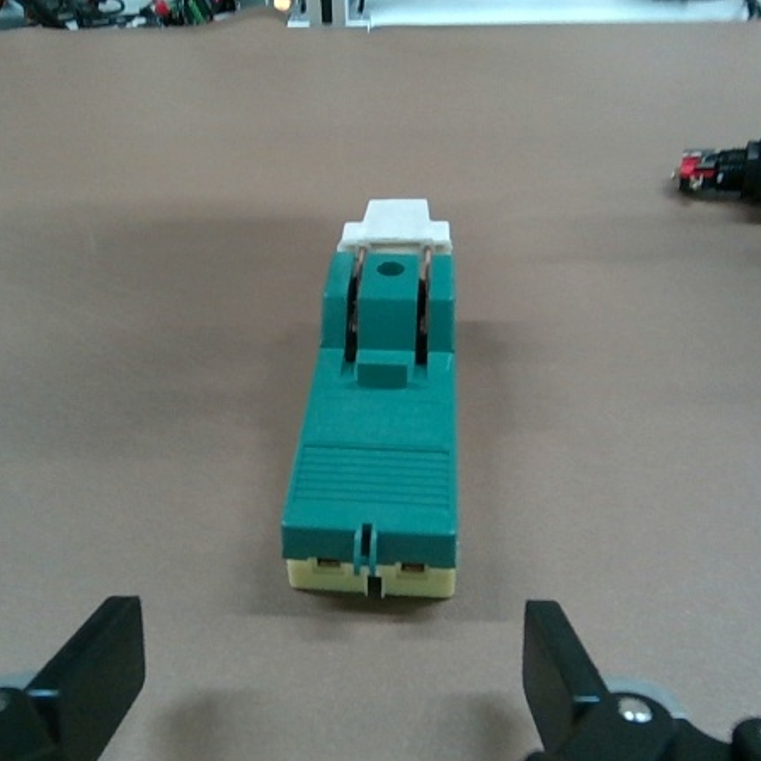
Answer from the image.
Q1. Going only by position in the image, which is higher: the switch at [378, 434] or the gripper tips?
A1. The switch at [378, 434] is higher in the image.

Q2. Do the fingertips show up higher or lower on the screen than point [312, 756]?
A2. In the photo, the fingertips appear higher than point [312, 756].

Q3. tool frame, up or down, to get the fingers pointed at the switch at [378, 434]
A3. Move the gripper up.

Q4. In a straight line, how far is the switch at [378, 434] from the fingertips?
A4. I'd put it at 0.053 m.

